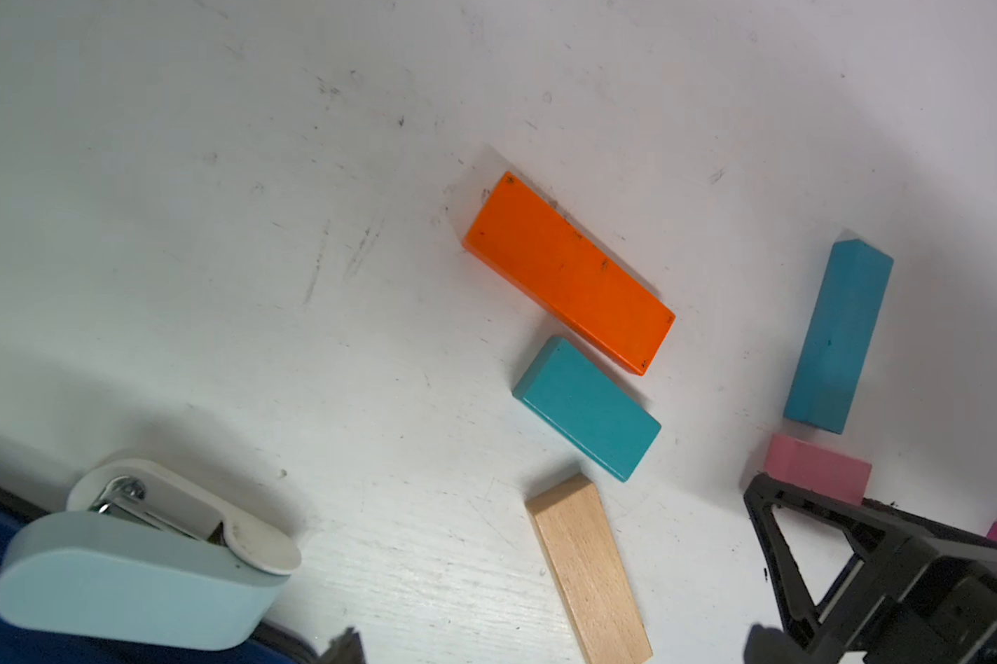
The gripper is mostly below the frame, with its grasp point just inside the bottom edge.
how far is the orange block at (523, 239) in front of gripper along the direction its pointing
A) 0.06 m B) 0.24 m C) 0.12 m D) 0.03 m
C
How much higher or lower than the tool line is the orange block at (523, 239), as seen by the wrist camera?
A) 0.05 m down B) 0.05 m up
B
